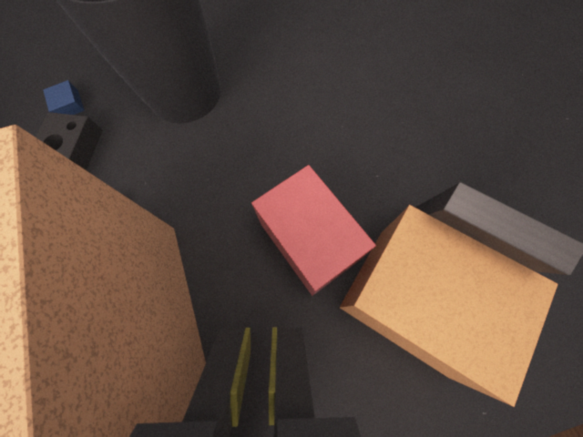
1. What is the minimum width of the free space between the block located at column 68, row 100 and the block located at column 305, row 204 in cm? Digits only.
22.6
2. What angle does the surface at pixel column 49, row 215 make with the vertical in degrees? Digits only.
0
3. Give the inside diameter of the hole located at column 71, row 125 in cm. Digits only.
0.9
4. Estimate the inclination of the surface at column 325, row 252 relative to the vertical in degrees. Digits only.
90
